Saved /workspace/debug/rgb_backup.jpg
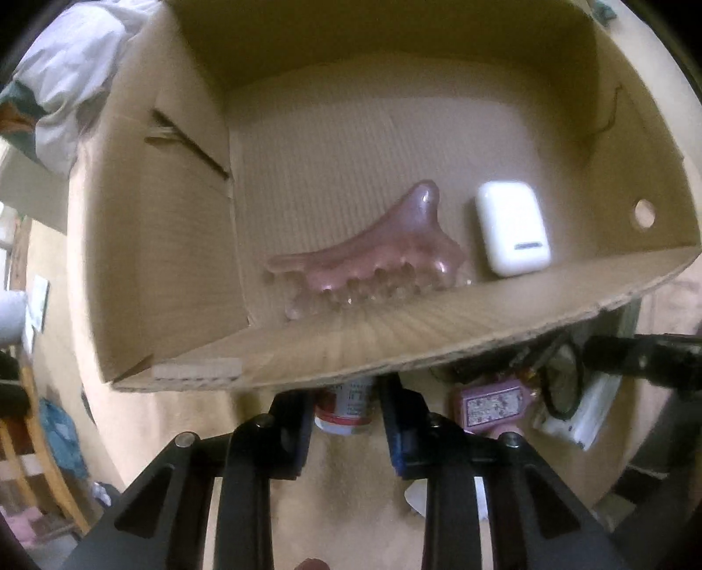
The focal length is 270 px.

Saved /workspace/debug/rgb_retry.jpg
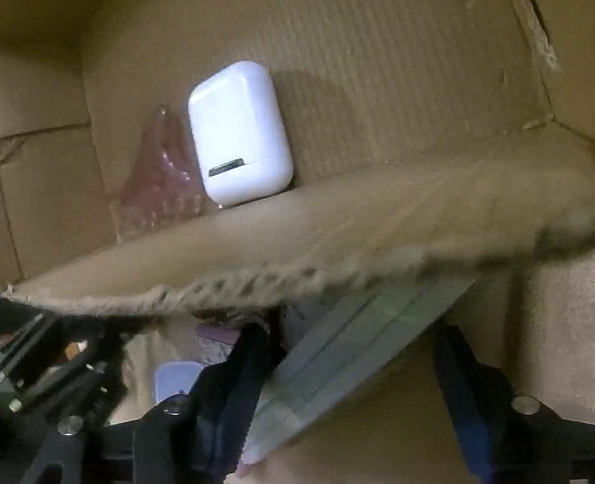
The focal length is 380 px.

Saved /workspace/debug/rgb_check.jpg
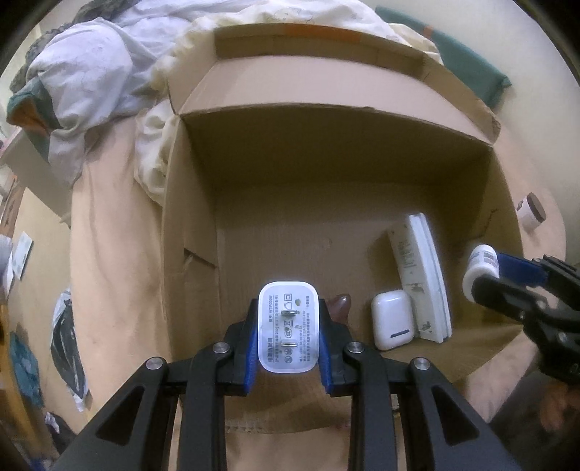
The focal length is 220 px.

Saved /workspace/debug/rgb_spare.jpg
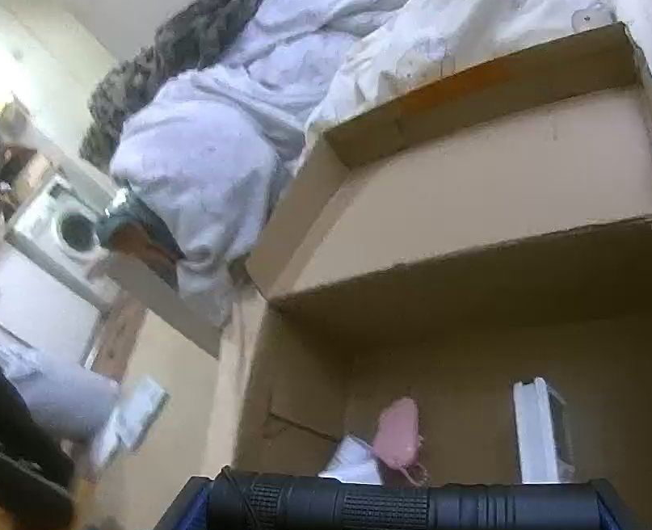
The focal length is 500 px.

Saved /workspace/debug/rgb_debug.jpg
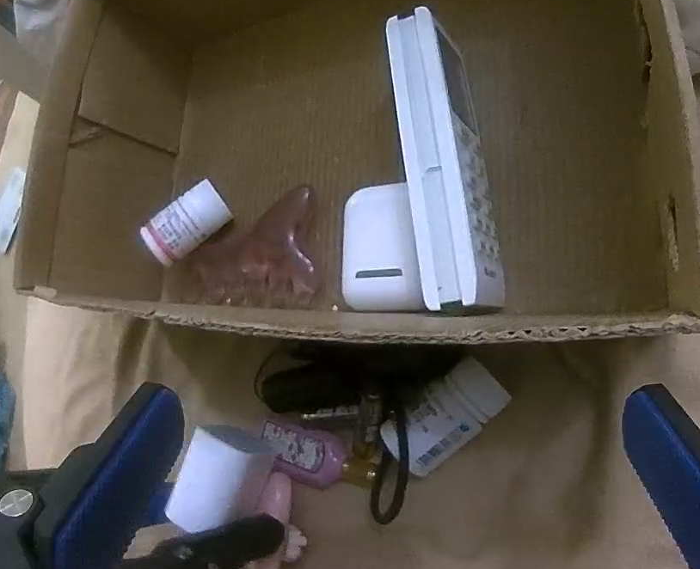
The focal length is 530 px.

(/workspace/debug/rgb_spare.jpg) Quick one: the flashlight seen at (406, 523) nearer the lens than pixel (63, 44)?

yes

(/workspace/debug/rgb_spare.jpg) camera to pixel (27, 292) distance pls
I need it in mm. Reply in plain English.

It's 2455 mm away.

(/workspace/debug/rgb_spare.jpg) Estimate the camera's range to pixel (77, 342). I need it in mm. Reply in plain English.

It's about 2625 mm away.

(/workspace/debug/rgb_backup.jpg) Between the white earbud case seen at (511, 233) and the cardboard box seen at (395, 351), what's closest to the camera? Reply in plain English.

The cardboard box is the nearer one.

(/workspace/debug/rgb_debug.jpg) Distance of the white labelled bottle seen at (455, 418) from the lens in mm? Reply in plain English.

It's about 186 mm away.

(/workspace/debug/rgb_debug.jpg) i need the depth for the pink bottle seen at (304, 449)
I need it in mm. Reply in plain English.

The depth is 220 mm.

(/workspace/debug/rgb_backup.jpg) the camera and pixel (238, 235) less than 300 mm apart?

yes

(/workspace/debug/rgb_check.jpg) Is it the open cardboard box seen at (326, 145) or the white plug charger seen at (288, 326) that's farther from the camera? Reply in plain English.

The open cardboard box is further away.

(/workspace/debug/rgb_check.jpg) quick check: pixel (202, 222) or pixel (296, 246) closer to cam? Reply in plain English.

Going with pixel (202, 222).

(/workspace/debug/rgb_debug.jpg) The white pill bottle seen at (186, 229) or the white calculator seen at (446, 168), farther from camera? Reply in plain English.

The white pill bottle, it's more distant.

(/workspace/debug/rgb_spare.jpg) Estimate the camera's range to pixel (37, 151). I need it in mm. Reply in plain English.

I'd say 2864 mm.

